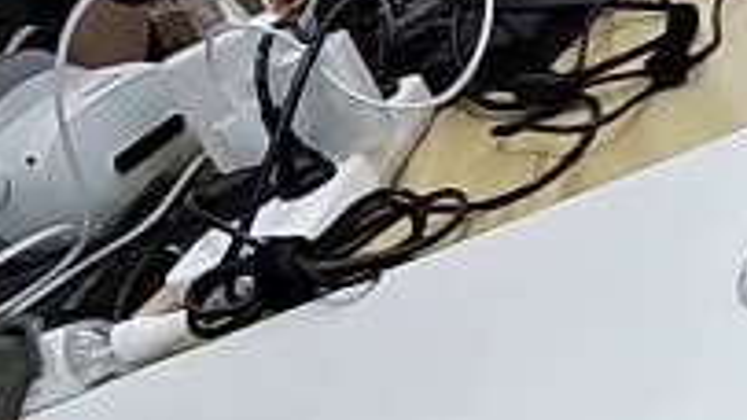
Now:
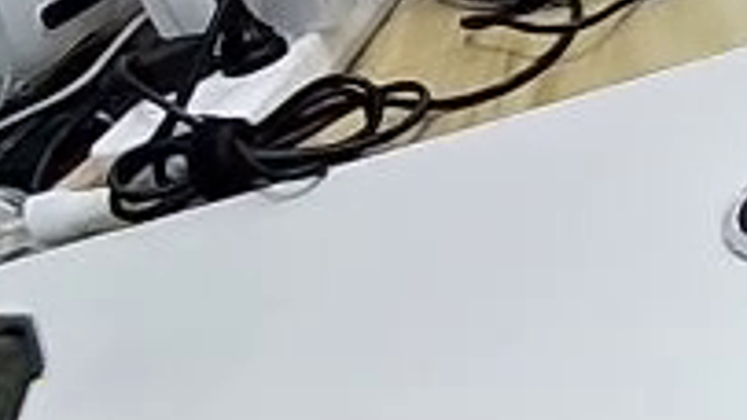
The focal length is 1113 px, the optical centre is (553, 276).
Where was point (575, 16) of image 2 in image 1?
[595, 116]
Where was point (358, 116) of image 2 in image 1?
[405, 223]
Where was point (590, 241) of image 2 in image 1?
[622, 313]
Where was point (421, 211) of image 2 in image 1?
[469, 303]
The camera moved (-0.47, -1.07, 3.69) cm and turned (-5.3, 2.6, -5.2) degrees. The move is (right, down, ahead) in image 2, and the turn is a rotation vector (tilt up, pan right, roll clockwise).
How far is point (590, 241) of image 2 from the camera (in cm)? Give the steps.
In image 1: (622, 313)
Lens distortion: small
Without the rotation = (622, 313) rotated by (5.3, -2.6, 5.2) degrees = (573, 214)
Disparity in y = 214 − 241 = -27 px
Pixels from centre = 214 − 276 = -62 px
Depth = (focal length × move down − pixels from centre × move ahead) / disparity = (1113 × (-1.07) − (-62) × 3.69) / (-27) = (-1190.91 − (-228.78)) / (-27) = -962.13 / (-27) = 35.6 cm
